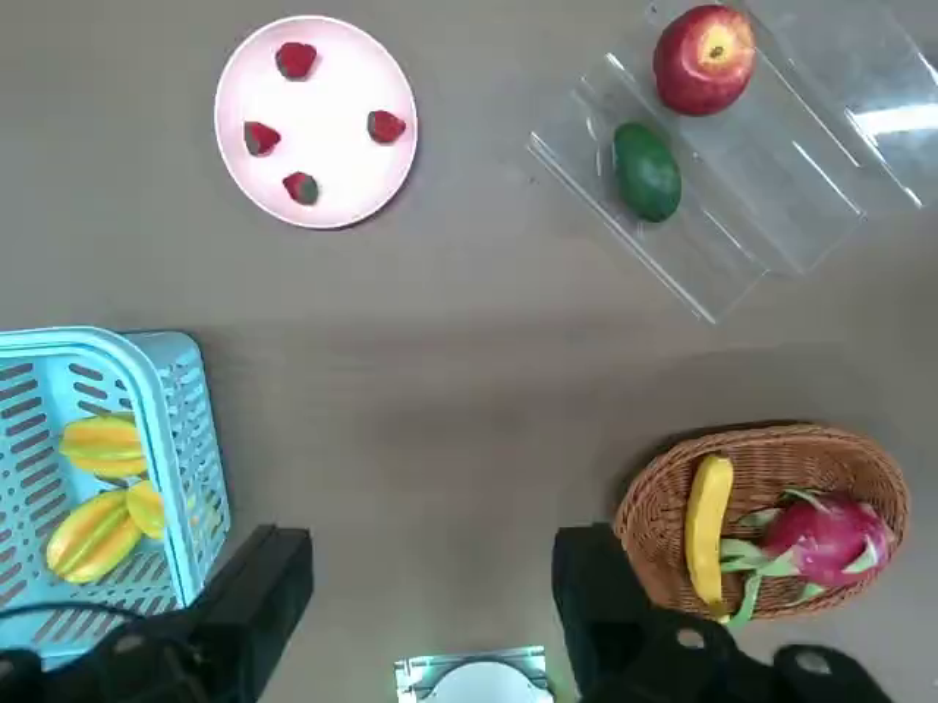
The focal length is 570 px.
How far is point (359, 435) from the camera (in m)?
0.660
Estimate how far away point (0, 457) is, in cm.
55.3
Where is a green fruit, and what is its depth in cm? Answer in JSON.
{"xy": [645, 170], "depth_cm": 52.5}
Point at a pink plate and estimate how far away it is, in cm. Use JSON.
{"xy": [315, 120], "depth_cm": 57.0}
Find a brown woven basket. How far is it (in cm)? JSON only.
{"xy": [761, 470], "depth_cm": 67.8}
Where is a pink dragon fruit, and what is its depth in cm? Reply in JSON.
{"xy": [824, 535], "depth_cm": 61.7}
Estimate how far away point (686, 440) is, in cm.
68.3
